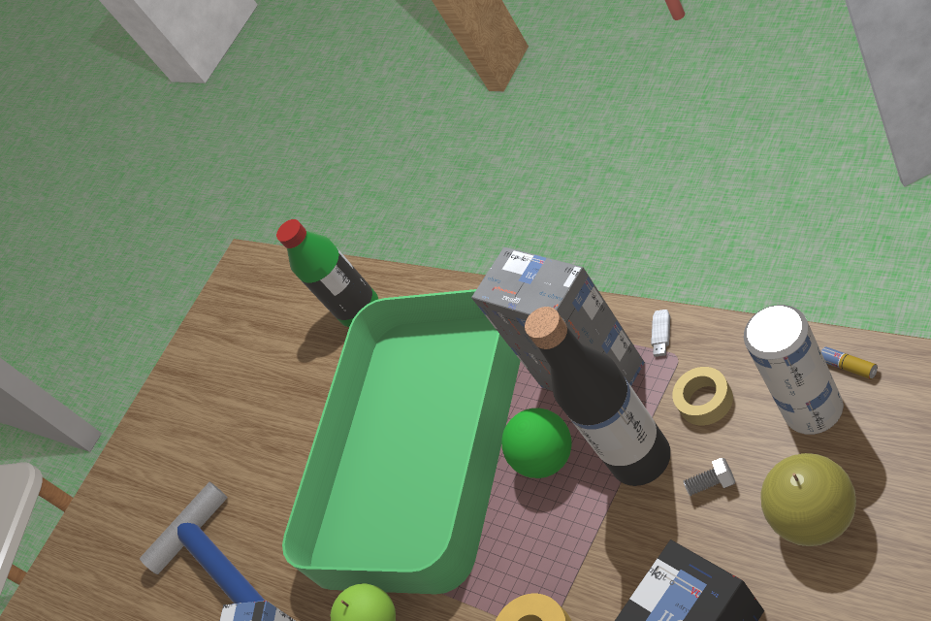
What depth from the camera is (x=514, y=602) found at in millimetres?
1104

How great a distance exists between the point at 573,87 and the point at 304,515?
164.3 centimetres

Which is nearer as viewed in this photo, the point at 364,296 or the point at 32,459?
the point at 364,296

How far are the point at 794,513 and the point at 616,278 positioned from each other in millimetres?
1357

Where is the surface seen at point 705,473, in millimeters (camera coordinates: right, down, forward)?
(213, 144, 1094)

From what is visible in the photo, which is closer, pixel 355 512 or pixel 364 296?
pixel 355 512

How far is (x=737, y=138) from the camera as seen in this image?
7.832 ft

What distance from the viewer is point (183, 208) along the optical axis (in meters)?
3.100

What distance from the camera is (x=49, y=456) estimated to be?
9.133ft

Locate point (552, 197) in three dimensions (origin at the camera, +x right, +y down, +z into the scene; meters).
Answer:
(0.178, -0.232, 2.525)

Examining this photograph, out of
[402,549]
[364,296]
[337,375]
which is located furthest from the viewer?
[364,296]

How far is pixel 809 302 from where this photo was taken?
2100 mm

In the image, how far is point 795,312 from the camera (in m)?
1.005

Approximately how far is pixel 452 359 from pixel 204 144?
6.790 ft

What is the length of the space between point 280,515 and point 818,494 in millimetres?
588

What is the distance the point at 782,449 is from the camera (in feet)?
3.584

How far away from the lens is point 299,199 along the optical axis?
2.905 m
